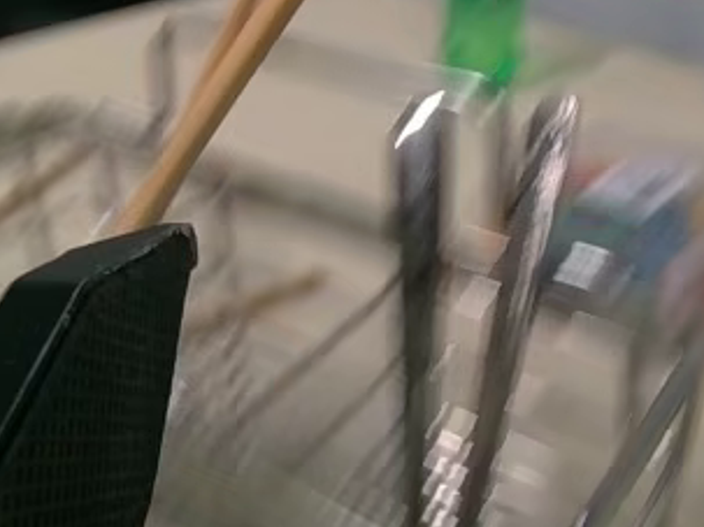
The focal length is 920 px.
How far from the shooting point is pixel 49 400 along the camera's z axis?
0.067m

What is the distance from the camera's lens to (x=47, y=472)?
6.6 centimetres

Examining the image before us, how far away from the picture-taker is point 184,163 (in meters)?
0.221

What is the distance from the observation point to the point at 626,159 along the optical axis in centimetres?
54.5

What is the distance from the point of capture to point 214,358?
37.9cm
